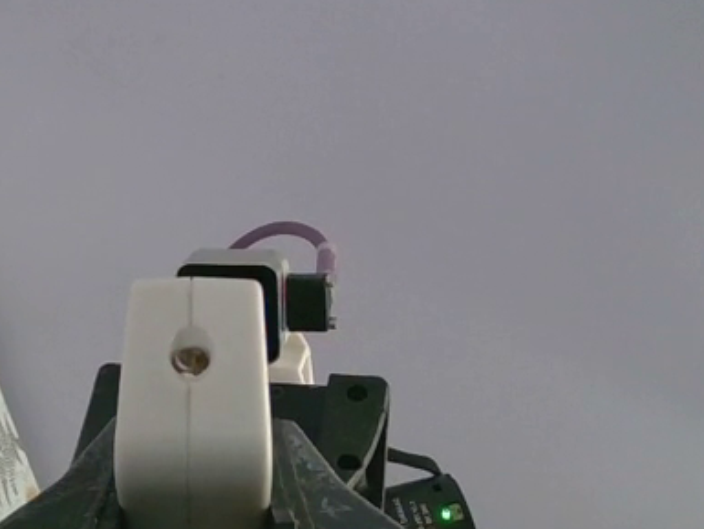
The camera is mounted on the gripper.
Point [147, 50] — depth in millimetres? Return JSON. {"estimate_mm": 846}
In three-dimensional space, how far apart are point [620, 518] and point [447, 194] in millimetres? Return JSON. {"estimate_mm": 385}
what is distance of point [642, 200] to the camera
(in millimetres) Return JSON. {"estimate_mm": 851}
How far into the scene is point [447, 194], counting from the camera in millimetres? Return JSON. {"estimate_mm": 851}
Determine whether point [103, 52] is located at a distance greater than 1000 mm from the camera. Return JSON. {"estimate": false}
